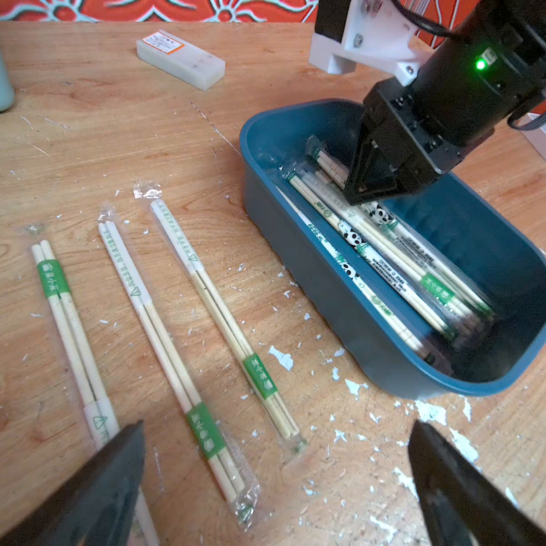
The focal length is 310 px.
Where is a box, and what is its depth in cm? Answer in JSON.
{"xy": [304, 265], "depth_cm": 22.3}
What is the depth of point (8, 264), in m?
0.206
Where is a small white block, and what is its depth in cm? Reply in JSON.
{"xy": [179, 60], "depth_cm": 36.3}
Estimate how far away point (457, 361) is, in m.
0.235
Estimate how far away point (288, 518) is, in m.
0.166
